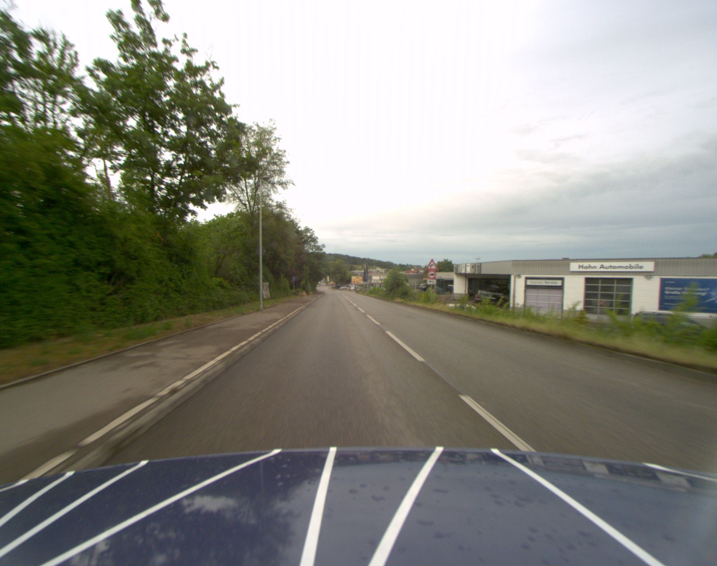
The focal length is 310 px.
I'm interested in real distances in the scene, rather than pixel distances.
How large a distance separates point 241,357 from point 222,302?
1163cm

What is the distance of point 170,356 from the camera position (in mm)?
6721

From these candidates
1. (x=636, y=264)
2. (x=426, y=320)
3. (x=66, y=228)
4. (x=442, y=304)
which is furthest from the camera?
(x=636, y=264)

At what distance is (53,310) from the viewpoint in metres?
6.68

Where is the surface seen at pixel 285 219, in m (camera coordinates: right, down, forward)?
(-6.17, -5.21, 25.51)

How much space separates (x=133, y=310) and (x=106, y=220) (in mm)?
3059

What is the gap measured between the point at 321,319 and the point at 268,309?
19.8 feet

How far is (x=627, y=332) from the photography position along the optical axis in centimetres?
777

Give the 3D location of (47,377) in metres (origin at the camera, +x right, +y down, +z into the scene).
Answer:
(-5.12, 1.55, 4.73)

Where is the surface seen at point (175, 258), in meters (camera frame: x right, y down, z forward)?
(-8.25, -1.08, 13.46)

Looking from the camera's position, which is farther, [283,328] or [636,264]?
[636,264]

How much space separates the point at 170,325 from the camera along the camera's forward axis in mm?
10796

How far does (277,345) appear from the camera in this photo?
8.93 m

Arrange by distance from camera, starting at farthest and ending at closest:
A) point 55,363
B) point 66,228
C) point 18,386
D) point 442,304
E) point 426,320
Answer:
point 442,304, point 426,320, point 66,228, point 55,363, point 18,386

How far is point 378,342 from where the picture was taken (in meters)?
9.02

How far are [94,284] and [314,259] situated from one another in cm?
6052

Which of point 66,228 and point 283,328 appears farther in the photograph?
point 283,328

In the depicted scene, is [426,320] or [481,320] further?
[426,320]

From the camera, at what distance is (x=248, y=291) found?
2309 centimetres

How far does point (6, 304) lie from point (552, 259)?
3504 centimetres

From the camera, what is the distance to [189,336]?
9.40 metres

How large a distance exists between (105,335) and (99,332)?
0.24 metres

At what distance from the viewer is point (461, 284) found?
51779 millimetres
